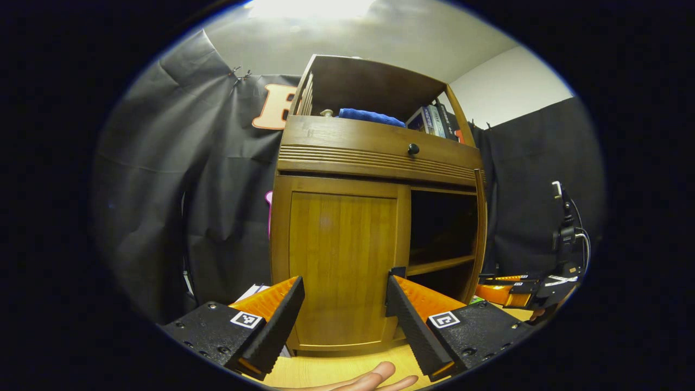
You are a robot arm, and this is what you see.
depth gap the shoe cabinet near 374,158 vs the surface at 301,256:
49 millimeters
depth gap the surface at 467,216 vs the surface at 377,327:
158 millimeters
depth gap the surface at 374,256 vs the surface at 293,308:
202 millimeters
